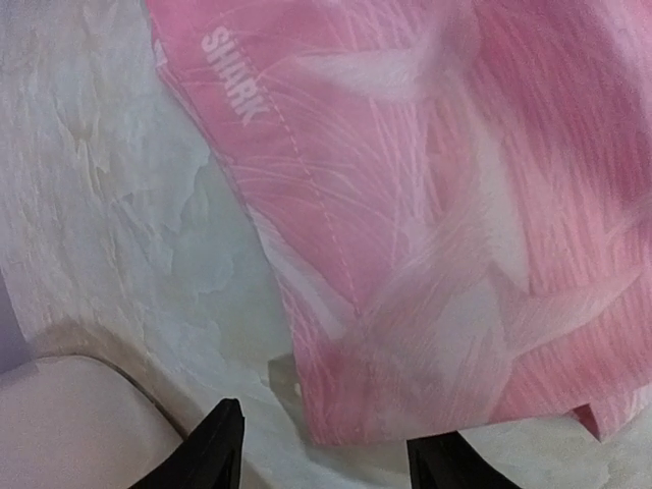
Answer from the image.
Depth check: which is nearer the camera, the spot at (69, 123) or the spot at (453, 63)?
spot at (453, 63)
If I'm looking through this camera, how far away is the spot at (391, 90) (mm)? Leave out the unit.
68
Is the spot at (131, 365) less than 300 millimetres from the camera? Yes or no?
yes
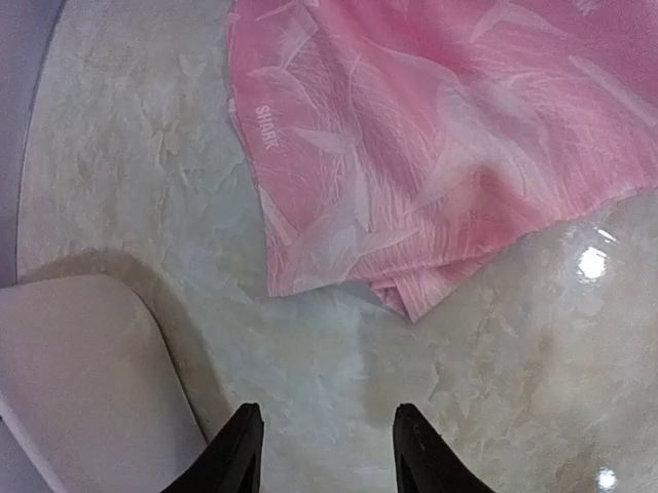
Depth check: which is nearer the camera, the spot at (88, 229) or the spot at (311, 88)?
spot at (311, 88)
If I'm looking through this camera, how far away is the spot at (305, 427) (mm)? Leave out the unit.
221
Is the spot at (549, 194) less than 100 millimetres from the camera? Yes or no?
no
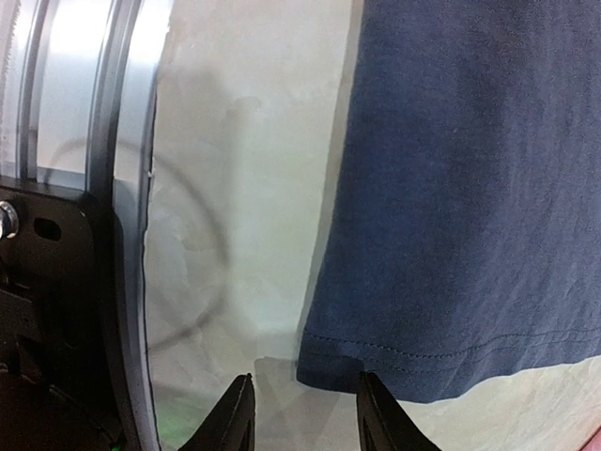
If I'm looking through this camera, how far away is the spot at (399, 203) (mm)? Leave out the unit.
87
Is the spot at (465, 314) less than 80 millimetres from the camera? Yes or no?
no
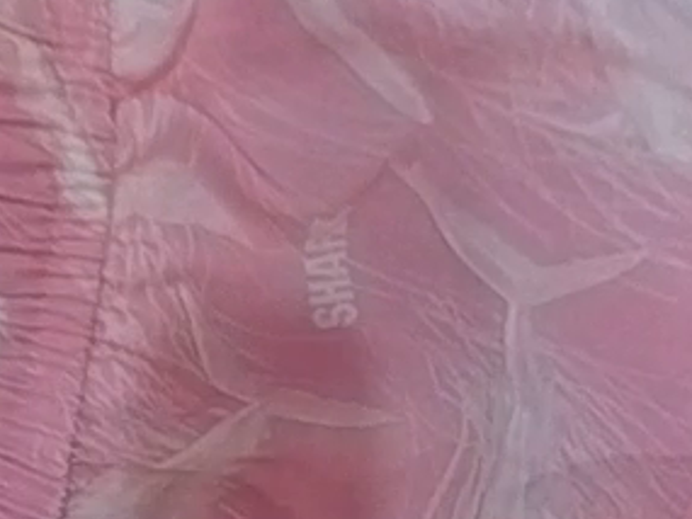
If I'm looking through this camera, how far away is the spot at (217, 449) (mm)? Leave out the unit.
134
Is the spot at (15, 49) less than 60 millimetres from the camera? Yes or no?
no
